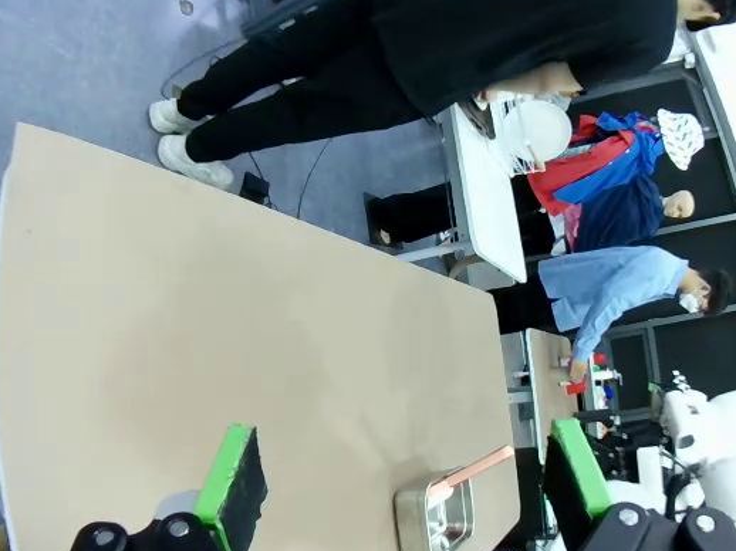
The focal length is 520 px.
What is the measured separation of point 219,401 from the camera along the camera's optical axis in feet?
1.48

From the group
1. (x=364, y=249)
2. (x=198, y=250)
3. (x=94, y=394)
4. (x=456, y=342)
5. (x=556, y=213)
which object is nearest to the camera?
(x=94, y=394)

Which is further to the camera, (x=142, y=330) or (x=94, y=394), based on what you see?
(x=142, y=330)

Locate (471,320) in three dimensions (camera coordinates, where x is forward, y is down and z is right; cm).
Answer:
(110.9, 9.7, 22.4)

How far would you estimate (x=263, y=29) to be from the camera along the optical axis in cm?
195.9

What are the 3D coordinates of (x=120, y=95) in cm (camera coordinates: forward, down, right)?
(138.1, -54.6, -75.5)

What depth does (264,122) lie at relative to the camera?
4.183 ft

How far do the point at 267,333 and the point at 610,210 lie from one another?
99.55 inches

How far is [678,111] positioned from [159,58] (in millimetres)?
4800

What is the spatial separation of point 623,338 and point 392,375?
14.356 feet

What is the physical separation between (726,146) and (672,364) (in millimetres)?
2172

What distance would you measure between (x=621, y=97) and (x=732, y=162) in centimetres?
132.6

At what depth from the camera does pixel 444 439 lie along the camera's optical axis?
86.5cm

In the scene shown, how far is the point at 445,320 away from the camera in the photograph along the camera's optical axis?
0.97 metres

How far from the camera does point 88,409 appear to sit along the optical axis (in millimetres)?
334

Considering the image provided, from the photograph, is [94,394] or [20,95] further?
[20,95]

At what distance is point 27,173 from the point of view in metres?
0.32

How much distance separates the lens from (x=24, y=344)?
11.75 inches

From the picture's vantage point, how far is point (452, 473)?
723mm

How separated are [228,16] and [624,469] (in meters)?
2.07

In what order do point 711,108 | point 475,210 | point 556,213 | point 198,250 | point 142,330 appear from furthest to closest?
1. point 711,108
2. point 556,213
3. point 475,210
4. point 198,250
5. point 142,330

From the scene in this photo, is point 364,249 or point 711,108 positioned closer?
point 364,249

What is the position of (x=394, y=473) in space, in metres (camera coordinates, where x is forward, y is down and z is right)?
(0.693, 0.280, 0.035)
